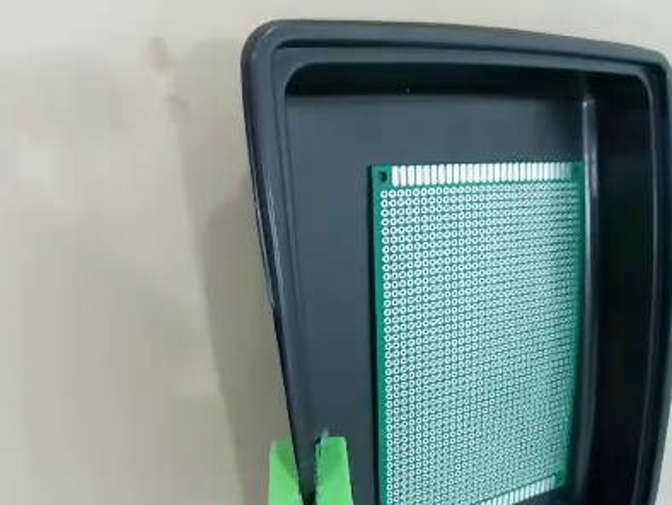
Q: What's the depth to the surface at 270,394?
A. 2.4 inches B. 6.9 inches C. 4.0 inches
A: B.
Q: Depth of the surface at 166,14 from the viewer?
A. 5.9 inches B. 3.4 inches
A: A.
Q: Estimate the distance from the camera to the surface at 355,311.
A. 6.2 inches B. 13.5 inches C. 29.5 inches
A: A.
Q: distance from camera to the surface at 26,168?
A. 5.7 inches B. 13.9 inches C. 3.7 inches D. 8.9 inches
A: A.
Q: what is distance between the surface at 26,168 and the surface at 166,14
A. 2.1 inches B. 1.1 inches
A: A.
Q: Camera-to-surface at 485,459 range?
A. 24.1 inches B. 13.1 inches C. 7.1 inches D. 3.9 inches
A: C.
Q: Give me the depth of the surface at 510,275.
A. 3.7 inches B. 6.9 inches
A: B.
